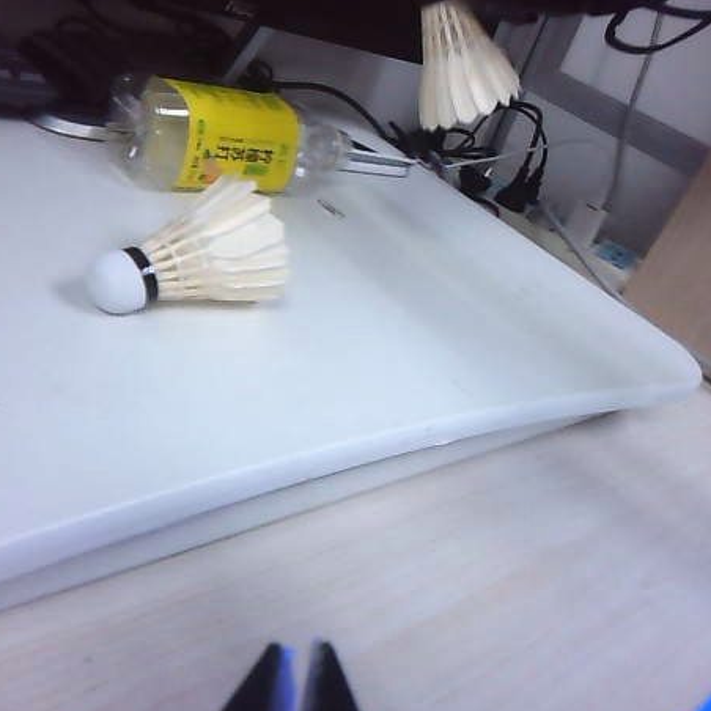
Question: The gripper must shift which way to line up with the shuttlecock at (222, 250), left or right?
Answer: left

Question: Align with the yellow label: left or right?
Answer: left

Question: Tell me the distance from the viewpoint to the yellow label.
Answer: 44.6 cm

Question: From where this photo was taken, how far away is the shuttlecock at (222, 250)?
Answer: 32.5 cm

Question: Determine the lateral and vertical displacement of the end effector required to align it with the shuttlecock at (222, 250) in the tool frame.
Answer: 6.2 cm left, then 2.8 cm down

